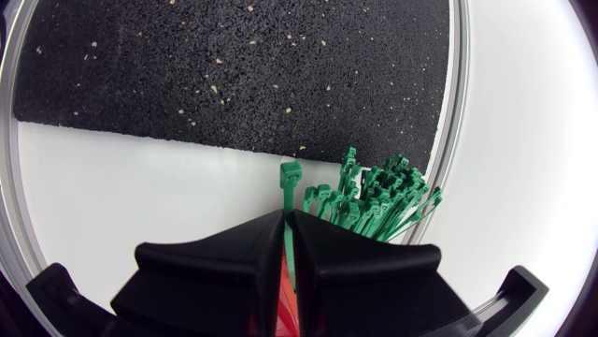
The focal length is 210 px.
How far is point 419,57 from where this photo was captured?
25.5cm

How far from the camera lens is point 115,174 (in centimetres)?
12.2

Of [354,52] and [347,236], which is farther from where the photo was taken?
[354,52]

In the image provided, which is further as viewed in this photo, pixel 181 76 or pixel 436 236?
pixel 436 236

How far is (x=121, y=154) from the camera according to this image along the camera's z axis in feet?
0.399

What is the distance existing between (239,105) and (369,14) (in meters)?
0.179

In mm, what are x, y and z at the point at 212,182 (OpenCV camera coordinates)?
(-65, 20, 169)

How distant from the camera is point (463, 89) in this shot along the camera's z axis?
352mm

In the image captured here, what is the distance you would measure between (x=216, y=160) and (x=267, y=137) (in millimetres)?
46

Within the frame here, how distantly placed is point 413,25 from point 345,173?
263mm

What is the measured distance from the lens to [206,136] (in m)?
0.148

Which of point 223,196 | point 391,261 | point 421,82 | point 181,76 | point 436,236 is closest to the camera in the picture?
point 391,261

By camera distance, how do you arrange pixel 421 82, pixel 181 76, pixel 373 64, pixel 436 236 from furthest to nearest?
pixel 436 236 > pixel 421 82 > pixel 373 64 > pixel 181 76

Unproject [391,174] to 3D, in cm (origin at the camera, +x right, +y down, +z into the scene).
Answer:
(8.2, 1.4, 16.0)

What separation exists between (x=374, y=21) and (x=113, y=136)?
27.6cm

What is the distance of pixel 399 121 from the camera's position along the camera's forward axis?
10.39 inches

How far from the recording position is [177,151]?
14.5 cm

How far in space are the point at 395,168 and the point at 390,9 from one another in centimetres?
20.2

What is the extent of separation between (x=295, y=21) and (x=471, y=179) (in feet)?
1.633

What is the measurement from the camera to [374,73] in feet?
0.703

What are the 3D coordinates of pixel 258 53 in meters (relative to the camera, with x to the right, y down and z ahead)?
(-0.024, -0.079, 0.148)

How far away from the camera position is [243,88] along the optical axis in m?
0.151
